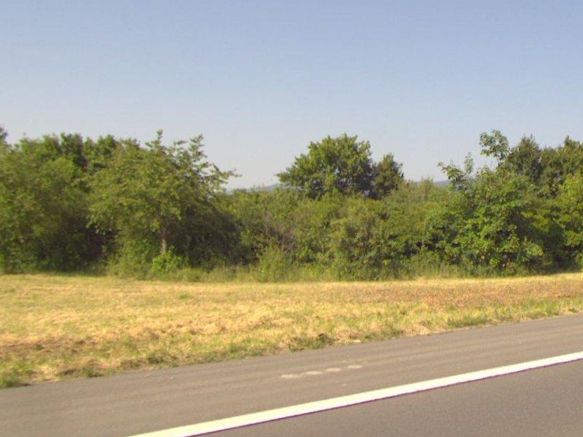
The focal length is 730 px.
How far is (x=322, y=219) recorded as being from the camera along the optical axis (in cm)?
3554

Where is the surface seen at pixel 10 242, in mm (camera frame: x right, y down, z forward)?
(-14541, 1207, 40064)

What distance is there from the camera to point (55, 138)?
6307 cm

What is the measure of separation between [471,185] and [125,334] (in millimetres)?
27735

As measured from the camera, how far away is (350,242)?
107 feet

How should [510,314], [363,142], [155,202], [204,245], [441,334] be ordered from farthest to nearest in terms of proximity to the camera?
[363,142], [204,245], [155,202], [510,314], [441,334]

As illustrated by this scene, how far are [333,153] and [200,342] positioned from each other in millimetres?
46476

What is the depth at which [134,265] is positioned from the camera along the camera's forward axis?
33808mm

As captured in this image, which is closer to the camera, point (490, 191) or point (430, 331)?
point (430, 331)

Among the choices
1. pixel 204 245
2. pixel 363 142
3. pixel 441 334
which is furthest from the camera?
pixel 363 142

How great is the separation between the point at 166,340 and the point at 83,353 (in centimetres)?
127

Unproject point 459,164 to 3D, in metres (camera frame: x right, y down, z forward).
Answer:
(8.17, -2.52, 34.70)

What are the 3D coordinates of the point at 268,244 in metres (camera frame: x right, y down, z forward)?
(-1.07, 1.25, 36.80)

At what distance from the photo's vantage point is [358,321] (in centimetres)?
1219

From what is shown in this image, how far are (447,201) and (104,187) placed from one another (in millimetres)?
17758

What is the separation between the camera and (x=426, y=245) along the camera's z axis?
1420 inches

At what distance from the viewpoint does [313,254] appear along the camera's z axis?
35302 mm

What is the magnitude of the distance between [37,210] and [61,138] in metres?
28.4

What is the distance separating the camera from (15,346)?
10187 mm

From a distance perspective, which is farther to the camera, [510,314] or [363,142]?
[363,142]

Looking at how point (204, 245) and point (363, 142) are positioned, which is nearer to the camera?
point (204, 245)

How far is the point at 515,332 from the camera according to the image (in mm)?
9989

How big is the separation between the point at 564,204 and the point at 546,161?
18.6m
